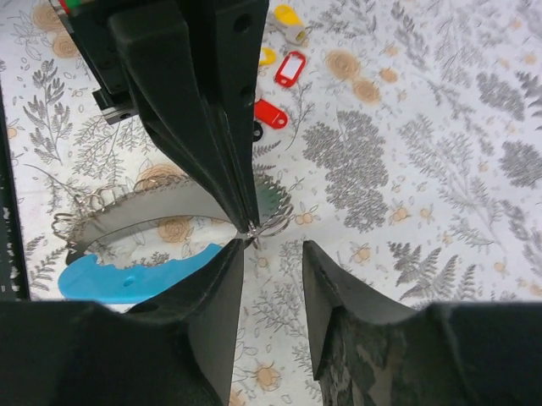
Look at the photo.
Do you know how far the fingertips are from the yellow tag located at <284, 13>? (Unit: cm)
33.1 cm
What's the range from the camera to the red tag located at <294, 63>? (Unit: cm)
35.4 cm
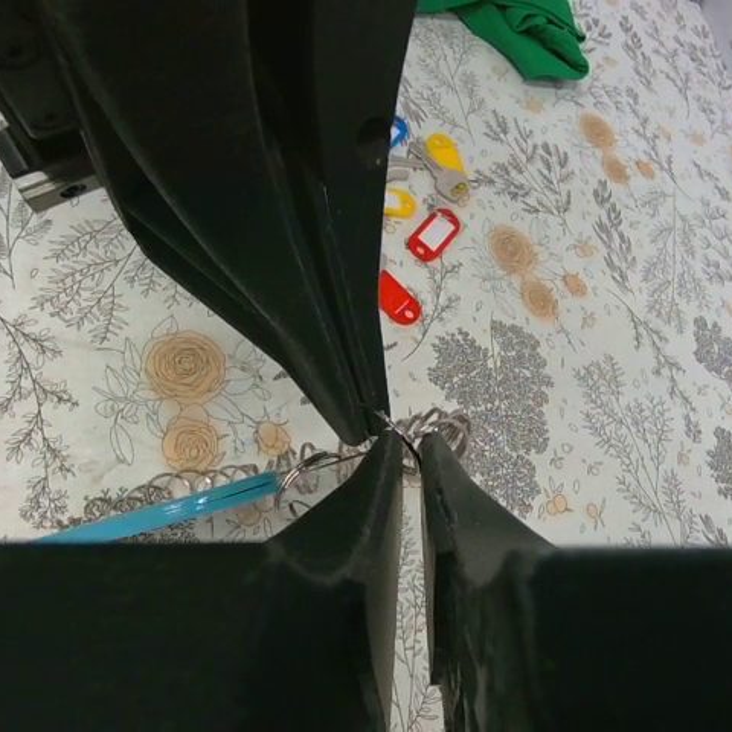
Do you know how far the fingertips are from the red tag located at <441, 227>? (Unit: cm)
27.6 cm
